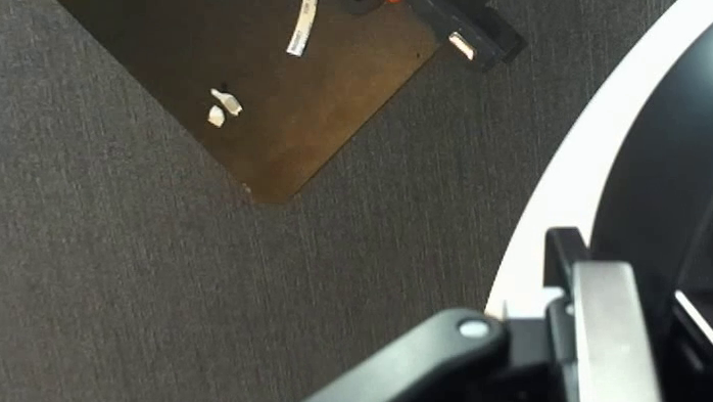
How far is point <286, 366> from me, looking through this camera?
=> around 148 centimetres
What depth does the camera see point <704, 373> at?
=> around 11 centimetres
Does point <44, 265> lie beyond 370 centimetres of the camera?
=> no
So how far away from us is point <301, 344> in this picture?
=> around 146 centimetres
